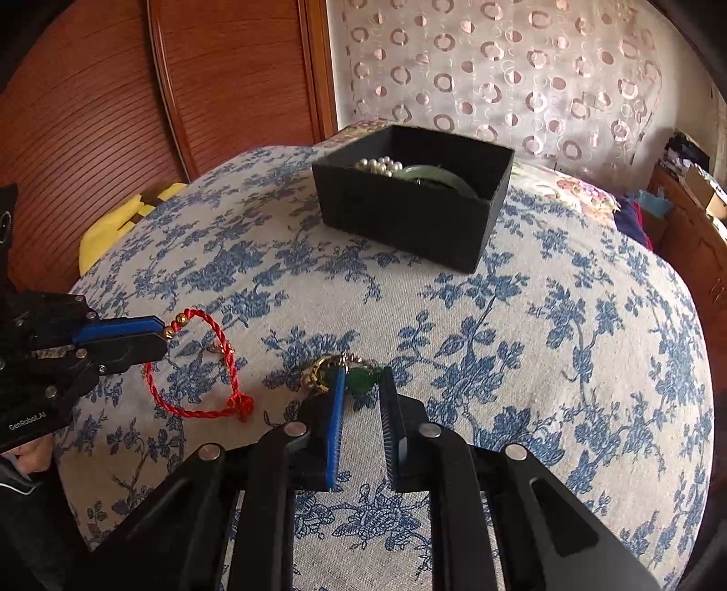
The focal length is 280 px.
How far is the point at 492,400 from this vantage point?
12.4 cm

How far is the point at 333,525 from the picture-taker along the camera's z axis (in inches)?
3.67

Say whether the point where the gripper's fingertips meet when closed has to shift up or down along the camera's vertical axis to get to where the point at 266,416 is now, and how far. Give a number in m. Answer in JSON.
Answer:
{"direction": "down", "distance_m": 0.019}

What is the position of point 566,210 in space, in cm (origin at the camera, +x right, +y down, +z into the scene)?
(22.0, -10.4, 22.8)

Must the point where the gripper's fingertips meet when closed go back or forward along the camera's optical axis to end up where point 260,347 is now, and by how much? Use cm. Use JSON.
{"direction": "forward", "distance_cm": 2.6}

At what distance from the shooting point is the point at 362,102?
1.799m

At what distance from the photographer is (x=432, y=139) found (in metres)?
0.231

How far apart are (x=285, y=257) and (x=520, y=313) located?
170 mm

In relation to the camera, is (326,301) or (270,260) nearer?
(326,301)

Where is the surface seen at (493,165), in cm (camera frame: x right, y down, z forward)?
(11.9, -12.8, 21.1)

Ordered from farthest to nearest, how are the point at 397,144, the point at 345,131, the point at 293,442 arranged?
the point at 345,131 > the point at 397,144 > the point at 293,442

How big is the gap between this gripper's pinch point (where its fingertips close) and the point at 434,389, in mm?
35

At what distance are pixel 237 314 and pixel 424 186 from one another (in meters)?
0.142

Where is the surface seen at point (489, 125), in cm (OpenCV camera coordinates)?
(88.4, -126.0, 149.9)

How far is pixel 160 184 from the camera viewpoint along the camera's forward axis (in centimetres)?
53.5

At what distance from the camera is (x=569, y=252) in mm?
189

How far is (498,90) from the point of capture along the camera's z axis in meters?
1.270

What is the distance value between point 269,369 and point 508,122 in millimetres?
2087

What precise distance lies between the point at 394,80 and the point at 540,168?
1.334 metres

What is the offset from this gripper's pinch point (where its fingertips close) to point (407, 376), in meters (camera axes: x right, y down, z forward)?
(0.022, -0.001, 0.009)

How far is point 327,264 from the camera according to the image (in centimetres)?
19.5

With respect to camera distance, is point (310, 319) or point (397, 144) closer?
point (310, 319)

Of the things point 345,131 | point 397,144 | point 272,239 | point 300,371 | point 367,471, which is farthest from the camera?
point 345,131

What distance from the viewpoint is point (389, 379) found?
0.361 feet

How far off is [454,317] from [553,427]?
3.39 inches

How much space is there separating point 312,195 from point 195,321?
0.169 m

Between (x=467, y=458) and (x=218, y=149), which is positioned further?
(x=218, y=149)
